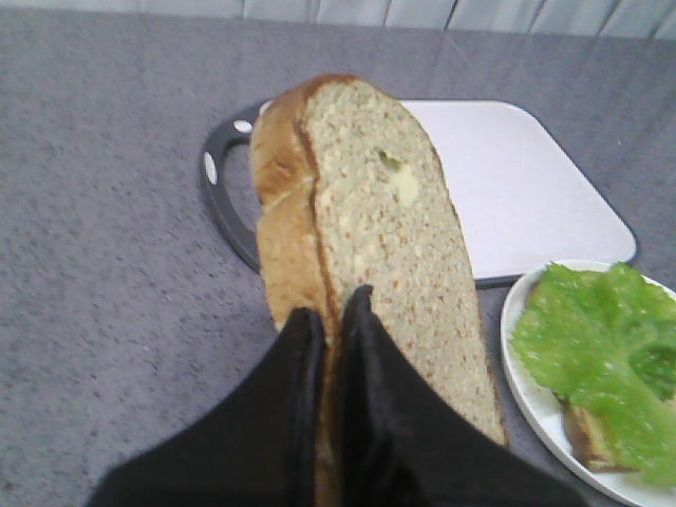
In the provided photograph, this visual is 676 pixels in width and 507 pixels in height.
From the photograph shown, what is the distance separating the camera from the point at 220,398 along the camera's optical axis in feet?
0.971

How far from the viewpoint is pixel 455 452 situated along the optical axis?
6.7 cm

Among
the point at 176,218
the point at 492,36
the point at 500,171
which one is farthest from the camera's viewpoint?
the point at 492,36

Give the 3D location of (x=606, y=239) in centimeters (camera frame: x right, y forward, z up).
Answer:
(23.0, 44.8, -0.8)

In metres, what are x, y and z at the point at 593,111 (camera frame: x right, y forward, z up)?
(0.304, 0.624, 0.142)

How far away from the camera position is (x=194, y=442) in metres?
0.066

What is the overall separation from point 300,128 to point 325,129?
10 millimetres

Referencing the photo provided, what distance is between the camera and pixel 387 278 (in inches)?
5.68

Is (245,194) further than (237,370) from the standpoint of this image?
Yes

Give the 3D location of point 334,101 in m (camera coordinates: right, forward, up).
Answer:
(-0.001, 0.145, 0.036)

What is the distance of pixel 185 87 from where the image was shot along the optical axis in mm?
499

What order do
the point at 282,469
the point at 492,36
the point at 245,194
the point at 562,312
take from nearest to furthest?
the point at 282,469 → the point at 562,312 → the point at 245,194 → the point at 492,36

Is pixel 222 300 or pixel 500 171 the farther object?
pixel 500 171

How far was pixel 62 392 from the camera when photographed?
283 millimetres

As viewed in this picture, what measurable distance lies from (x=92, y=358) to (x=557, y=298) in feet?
0.952

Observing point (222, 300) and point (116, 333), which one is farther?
point (222, 300)

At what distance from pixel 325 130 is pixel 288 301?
4.6 centimetres

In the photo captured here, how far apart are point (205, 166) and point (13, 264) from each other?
0.461 feet

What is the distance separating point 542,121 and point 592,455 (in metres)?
0.394

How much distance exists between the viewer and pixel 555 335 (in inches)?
13.08

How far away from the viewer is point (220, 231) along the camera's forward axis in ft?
1.251

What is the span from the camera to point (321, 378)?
0.112 meters

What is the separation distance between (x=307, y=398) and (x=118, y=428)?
22.5cm
